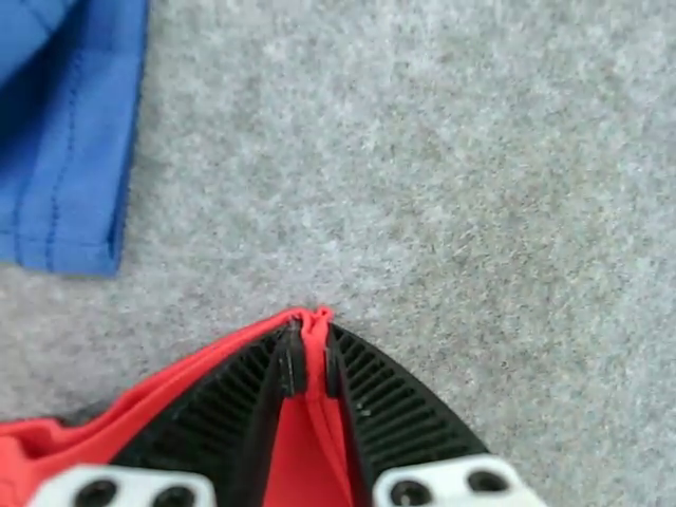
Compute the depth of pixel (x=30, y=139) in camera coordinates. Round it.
10 centimeters
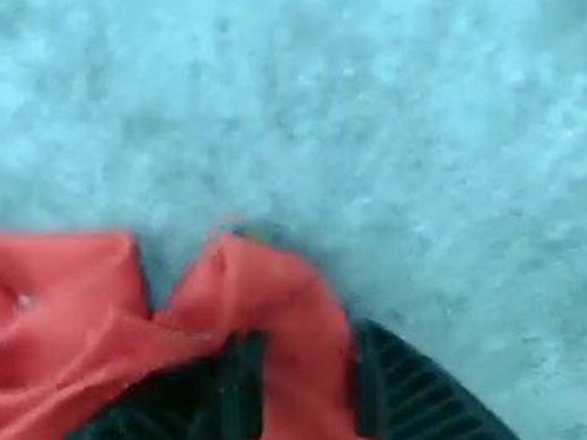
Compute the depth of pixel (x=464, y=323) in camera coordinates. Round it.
12 centimeters
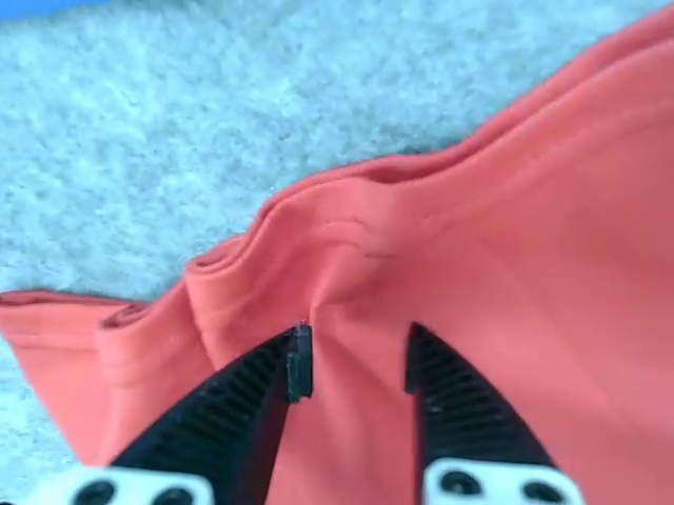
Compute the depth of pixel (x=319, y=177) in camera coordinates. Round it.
12 centimeters
